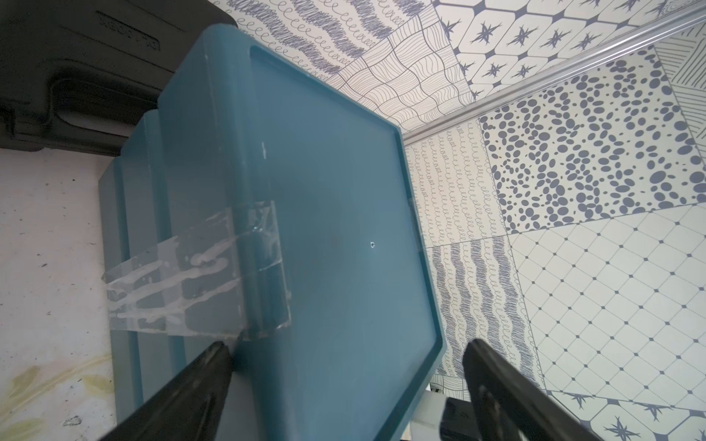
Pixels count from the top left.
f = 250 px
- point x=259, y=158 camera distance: 10.2 cm
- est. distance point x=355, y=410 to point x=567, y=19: 69.0 cm
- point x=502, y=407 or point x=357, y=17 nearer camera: point x=502, y=407
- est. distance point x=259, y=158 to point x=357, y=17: 39.4 cm
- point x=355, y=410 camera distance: 12.1 cm
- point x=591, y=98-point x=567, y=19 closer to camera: point x=567, y=19
